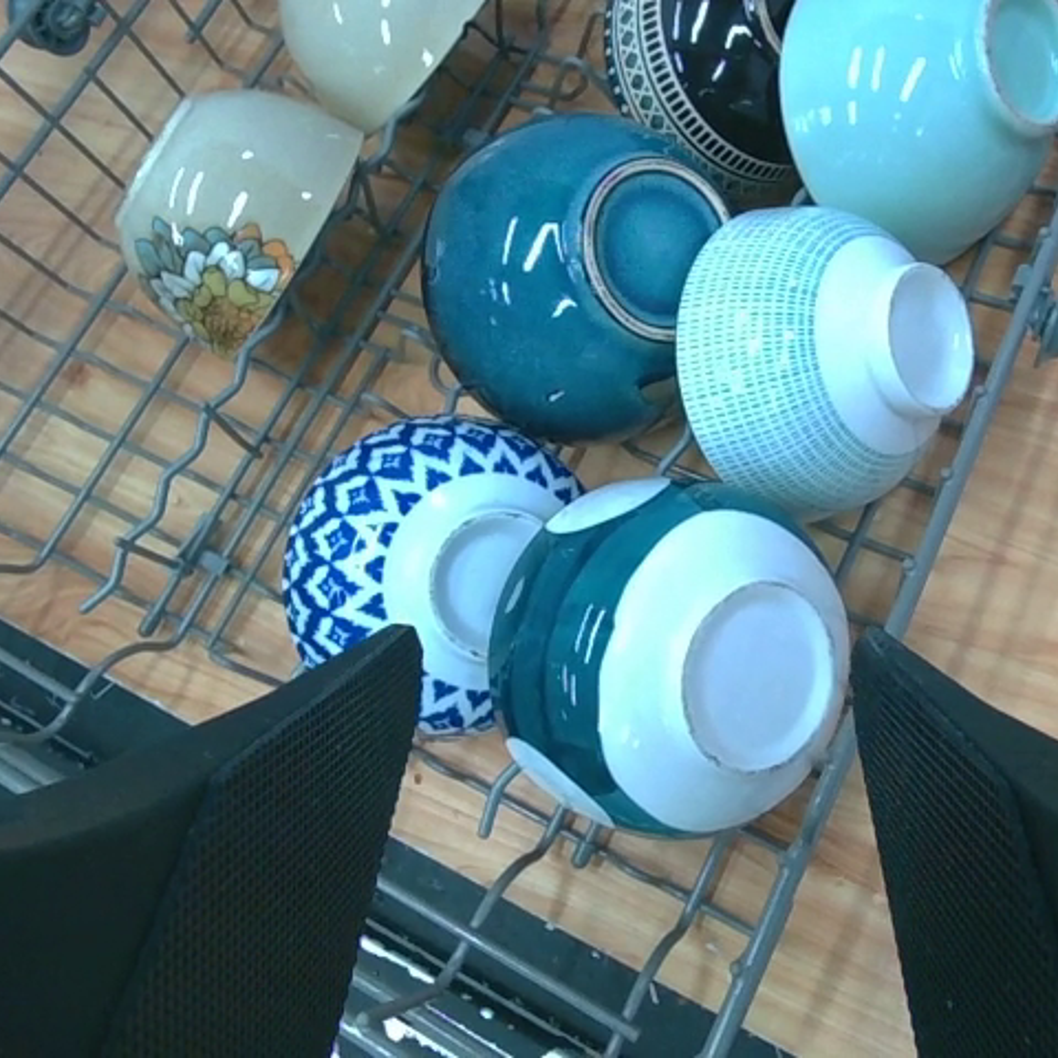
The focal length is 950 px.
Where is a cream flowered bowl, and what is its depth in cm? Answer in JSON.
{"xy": [247, 166], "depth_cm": 35.1}
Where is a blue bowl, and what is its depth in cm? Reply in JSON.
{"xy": [578, 210], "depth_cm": 29.9}
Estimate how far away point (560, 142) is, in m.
0.32
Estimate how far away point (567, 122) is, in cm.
32.6
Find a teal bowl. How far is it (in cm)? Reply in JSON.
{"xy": [668, 629], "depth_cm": 25.3}
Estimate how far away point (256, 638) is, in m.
0.40
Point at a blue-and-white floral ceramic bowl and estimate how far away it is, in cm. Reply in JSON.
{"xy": [428, 505], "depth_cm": 29.3}
